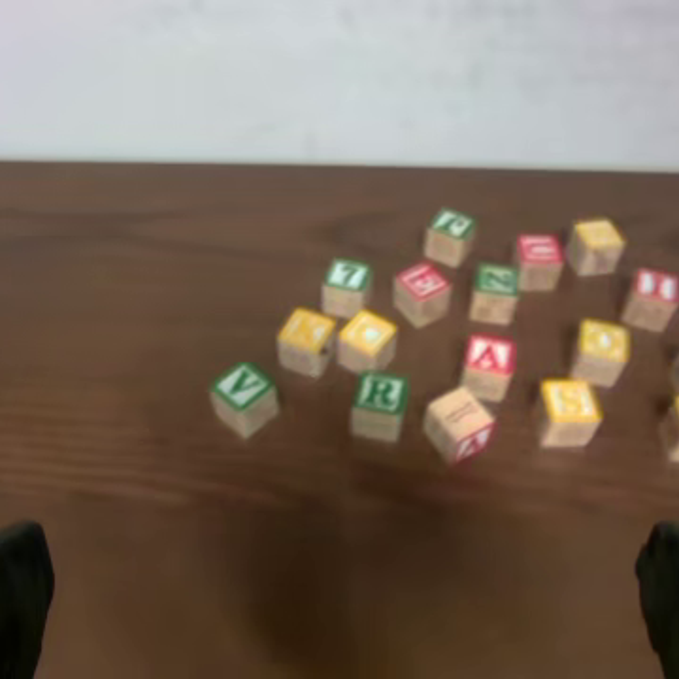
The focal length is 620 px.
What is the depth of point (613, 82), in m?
0.522
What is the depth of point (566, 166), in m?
0.587
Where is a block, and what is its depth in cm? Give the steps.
Location: (242, 393)
Edges: (222, 375), (267, 421)
Apparent size = sqrt((267 - 222)^2 + (421 - 375)^2) = 64 px
Physical size: about 4.1 cm
Depth = focal length * physical size / apparent size = 620 * 4.1 / 64 = 39.7 cm
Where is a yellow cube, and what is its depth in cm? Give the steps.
Location: (370, 332)
Edges: (355, 370), (378, 318)
Apparent size = sqrt((378 - 355)^2 + (370 - 318)^2) = 57 px
Physical size: about 3.8 cm
Depth = focal length * physical size / apparent size = 620 * 3.8 / 57 = 41.3 cm
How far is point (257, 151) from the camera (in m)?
0.595
